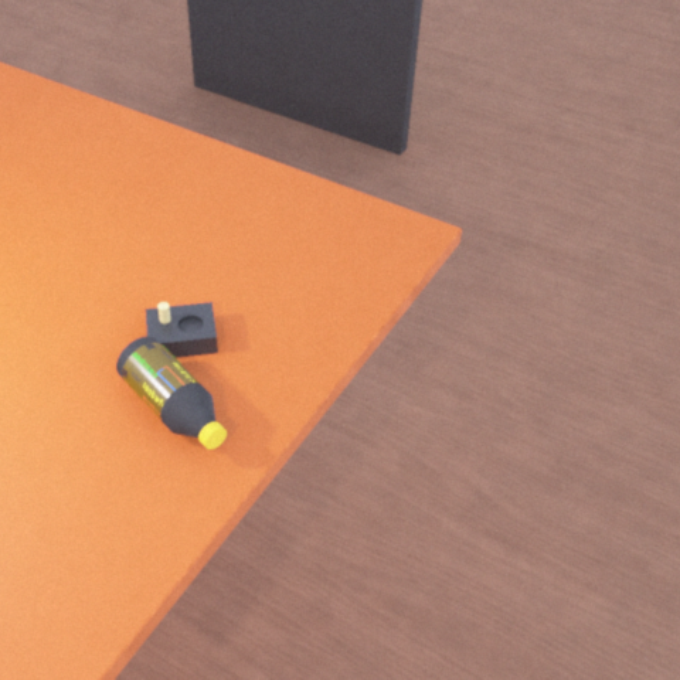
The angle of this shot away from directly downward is 45°.
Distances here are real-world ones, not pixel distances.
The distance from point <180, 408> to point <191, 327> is 17 cm.
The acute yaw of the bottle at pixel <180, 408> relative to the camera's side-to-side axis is 49°.
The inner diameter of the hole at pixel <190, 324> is 3 cm.
